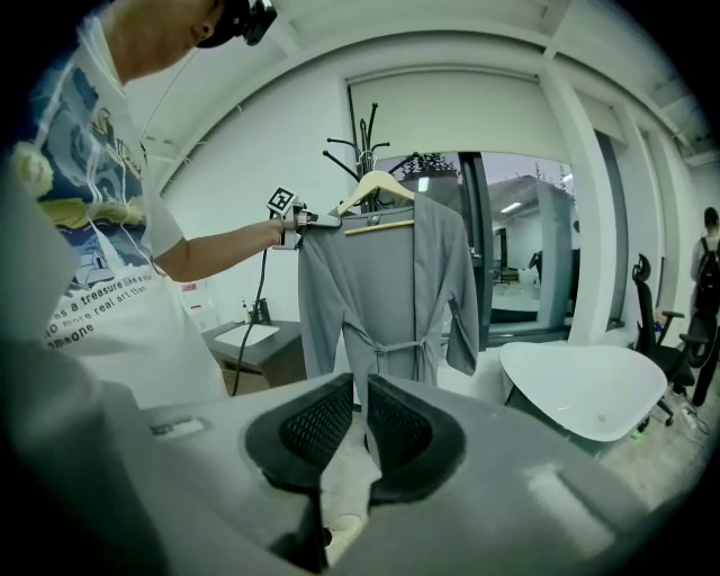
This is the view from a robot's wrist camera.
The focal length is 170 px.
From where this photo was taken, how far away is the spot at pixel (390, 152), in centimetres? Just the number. 89.9
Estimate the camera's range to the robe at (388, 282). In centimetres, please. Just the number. 42.4
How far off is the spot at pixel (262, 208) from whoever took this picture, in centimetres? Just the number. 98.6
